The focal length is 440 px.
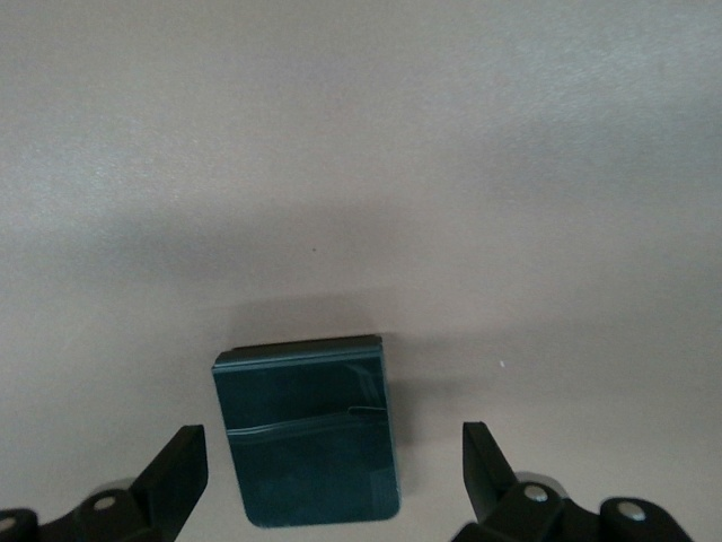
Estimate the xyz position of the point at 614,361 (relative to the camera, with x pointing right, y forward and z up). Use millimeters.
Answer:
(108, 187, -39)

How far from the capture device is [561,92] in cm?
16.3

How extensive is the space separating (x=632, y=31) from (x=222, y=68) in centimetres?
15.3

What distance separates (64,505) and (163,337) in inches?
4.31

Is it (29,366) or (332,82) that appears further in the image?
(29,366)

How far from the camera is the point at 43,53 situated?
0.553 feet

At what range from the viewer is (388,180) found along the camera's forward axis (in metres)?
0.174

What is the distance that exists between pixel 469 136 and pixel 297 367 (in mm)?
114

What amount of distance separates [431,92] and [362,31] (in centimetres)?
3.4

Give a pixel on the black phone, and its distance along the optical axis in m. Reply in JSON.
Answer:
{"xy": [307, 428], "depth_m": 0.183}

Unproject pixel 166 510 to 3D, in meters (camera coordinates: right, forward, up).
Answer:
(-0.054, 0.119, -0.065)

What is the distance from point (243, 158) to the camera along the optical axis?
6.88 inches

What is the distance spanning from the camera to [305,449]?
185mm

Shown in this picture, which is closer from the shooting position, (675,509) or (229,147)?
(229,147)

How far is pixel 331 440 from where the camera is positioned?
0.602 feet

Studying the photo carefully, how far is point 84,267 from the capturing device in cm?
18.8

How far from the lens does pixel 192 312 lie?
19.1cm

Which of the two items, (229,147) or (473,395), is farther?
(473,395)
